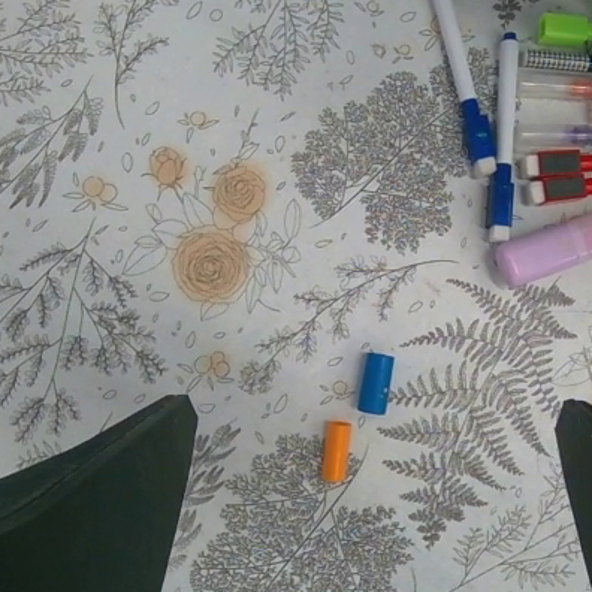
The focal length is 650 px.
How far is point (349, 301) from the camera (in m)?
0.342
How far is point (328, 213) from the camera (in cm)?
34.0
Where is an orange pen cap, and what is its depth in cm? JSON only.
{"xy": [338, 437], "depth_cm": 33.4}
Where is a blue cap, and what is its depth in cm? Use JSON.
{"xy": [377, 370], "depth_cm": 33.2}
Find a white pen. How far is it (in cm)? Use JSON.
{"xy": [504, 120], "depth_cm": 34.0}
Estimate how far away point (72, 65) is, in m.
0.327
